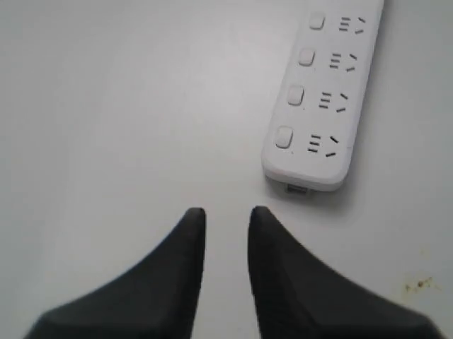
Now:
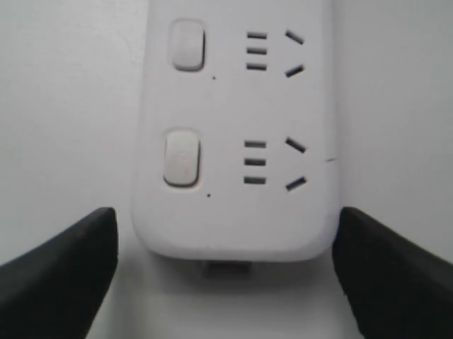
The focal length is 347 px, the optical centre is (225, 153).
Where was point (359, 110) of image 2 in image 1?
[381, 134]
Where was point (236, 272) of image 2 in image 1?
[300, 195]
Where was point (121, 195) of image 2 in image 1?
[256, 154]
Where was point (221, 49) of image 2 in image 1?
[309, 97]
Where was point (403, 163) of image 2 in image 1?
[400, 163]
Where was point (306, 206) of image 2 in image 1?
[333, 164]
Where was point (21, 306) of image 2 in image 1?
on the gripper
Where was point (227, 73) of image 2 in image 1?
[310, 107]
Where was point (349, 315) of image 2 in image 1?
[352, 225]
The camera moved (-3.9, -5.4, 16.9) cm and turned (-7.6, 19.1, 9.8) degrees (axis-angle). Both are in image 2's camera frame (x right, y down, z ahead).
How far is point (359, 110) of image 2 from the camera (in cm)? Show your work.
Same point in image 1: (381, 134)
Lens distortion: small
Without the rotation = (381, 134) rotated by (7.6, -19.1, -9.8) degrees = (249, 75)
Parallax in x = 249 - 359 = -110 px
Pixels from centre = 249 - 225 = 24 px
Depth = (focal length · move right - pixels from centre · move ahead) / parallax = (347 · (-3.9) - 24 · 16.9) / (-110) = (-1353.3 - 405.6) / (-110) = -1758.9 / (-110) = 16.0 cm
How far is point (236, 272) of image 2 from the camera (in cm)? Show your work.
Same point in image 1: (300, 195)
Lens distortion: small
Without the rotation = (300, 195) rotated by (7.6, -19.1, -9.8) degrees = (185, 145)
Parallax in y = 145 - 272 = -127 px
Pixels from centre = 145 - 153 = -8 px
Depth = (focal length · move down - pixels from centre · move ahead) / parallax = (347 · (-5.4) - (-8) · 16.9) / (-127) = (-1873.8 - (-135.2)) / (-127) = -1738.6 / (-127) = 13.7 cm
